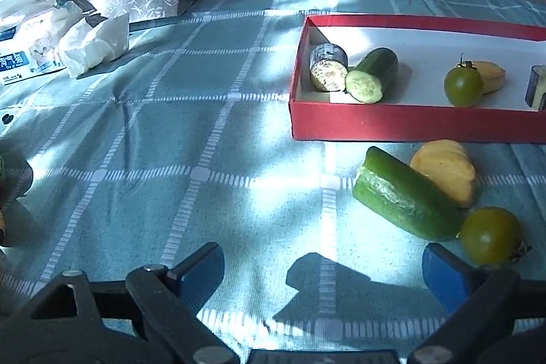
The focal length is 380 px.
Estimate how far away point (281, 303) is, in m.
0.180
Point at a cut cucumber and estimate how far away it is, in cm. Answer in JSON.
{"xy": [390, 188], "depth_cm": 20.7}
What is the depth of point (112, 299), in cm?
8.5
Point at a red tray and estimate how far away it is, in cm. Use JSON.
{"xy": [429, 44], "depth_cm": 40.4}
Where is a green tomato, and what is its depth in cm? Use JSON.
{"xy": [462, 81], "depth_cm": 29.0}
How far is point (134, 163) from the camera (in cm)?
26.2
